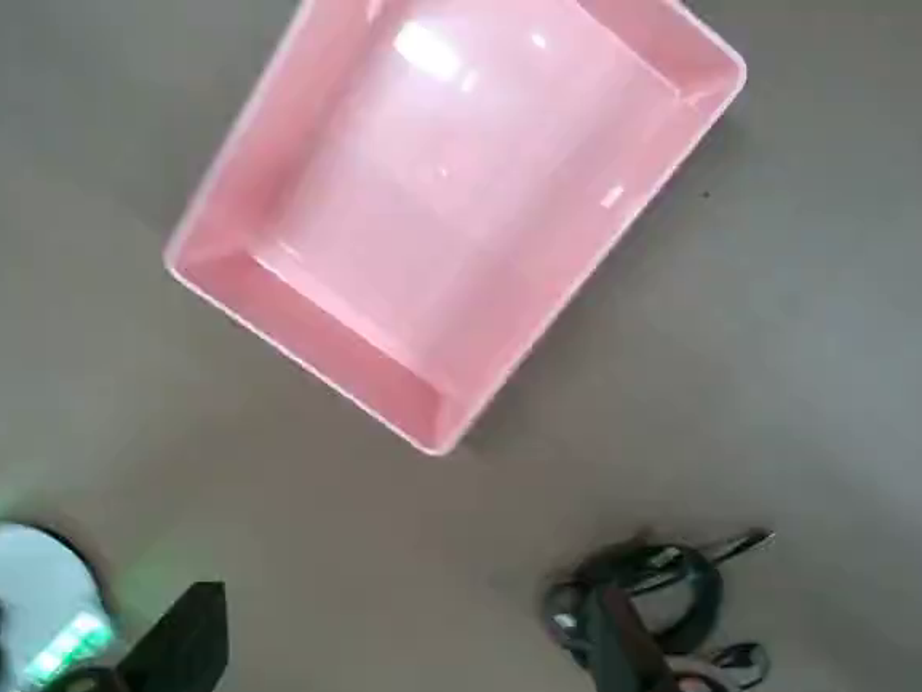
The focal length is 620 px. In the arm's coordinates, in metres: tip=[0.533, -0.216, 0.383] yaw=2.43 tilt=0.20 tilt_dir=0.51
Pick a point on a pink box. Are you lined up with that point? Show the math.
Pink box: pixel (433, 163)
Spot straight below the gripper: (475, 309)
Offset right in the picture ≈ -0.033 m
Offset up in the picture ≈ 0.115 m
Picture right, in the arm's axes = (cos(yaw), sin(yaw)) = (cos(2.43), sin(2.43)) = (-0.757, 0.653)
Picture up, in the arm's axes = (-sin(yaw), cos(yaw)) = (-0.653, -0.757)
Move = offset right * picture right + offset up * picture up = -0.033 * (-0.757, 0.653) + 0.115 * (-0.653, -0.757) = (-0.050, -0.109) m
New position = tip + move = (0.533, -0.216) + (-0.050, -0.109) = (0.483, -0.325) m
Distance to move = sqrt((-0.050)^2 + (-0.109)^2) = 0.120 m
Lined up (within 0.02 m)? 0.120 >= 0.02, so no
